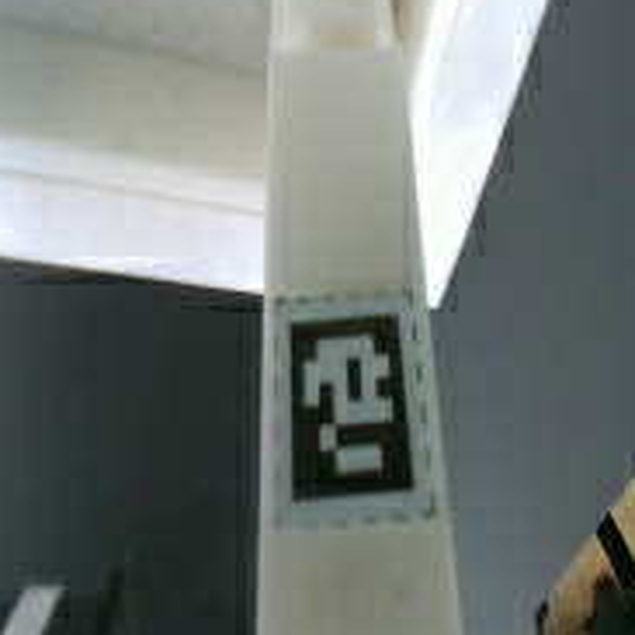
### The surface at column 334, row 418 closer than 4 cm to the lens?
no

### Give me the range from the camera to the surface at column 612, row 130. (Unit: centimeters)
Close to 18.8 cm.

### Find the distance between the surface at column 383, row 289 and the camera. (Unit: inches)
Looks like 3.9 in.

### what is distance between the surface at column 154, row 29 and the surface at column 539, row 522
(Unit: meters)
I get 0.276 m.

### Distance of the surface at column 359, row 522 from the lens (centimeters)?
It's 8.5 cm away.

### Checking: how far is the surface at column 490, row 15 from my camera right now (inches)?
5.1 in.

